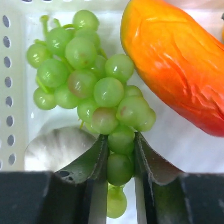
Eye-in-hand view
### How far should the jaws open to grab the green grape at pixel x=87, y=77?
0.7 inches.

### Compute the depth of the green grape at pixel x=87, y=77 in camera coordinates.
5.0 inches.

